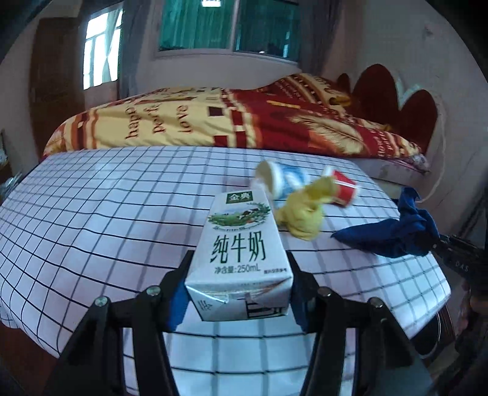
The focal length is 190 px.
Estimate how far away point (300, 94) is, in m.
1.23
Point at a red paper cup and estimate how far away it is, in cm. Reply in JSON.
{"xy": [342, 187], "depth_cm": 30.1}
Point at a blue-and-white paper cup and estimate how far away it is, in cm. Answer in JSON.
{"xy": [281, 179], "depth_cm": 28.7}
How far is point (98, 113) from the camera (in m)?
0.47
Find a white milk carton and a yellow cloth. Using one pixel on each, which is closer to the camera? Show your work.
White milk carton: at (240, 252), depth ≈ 9.7 cm
Yellow cloth: at (305, 213), depth ≈ 23.2 cm
Depths: 9.7 < 23.2
Answer: white milk carton
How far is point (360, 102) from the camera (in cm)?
112.9
